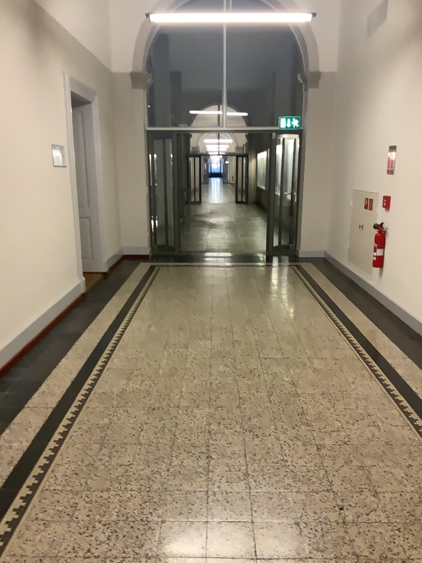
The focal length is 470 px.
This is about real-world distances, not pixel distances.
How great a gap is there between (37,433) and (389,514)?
1.90 metres

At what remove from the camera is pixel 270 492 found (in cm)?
222

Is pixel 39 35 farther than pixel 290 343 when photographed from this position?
Yes

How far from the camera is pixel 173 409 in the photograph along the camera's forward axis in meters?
3.00

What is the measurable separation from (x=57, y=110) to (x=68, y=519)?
400cm

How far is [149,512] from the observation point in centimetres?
210

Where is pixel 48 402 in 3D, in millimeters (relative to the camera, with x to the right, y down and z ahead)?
(-1062, 834, 3062)

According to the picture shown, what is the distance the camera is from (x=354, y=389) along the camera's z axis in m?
3.25

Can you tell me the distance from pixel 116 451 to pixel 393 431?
5.26ft

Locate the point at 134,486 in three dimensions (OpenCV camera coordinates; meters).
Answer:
(-0.37, 1.02, 2.27)

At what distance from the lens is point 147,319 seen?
4.72 m

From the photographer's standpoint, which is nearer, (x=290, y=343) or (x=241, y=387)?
(x=241, y=387)

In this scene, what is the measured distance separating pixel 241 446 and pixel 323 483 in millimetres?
493

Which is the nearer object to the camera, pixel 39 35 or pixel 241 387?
pixel 241 387

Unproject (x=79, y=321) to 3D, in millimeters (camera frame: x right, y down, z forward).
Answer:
(-1296, 453, 4617)

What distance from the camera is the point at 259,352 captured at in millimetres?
3910

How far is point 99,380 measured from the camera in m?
3.39

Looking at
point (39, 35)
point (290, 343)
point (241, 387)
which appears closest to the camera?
point (241, 387)

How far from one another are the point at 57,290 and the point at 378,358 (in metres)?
3.09

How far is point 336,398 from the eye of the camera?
313 cm

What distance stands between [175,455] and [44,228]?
2693mm

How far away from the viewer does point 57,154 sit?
476 cm

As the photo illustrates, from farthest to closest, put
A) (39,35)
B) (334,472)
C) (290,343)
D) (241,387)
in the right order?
1. (39,35)
2. (290,343)
3. (241,387)
4. (334,472)
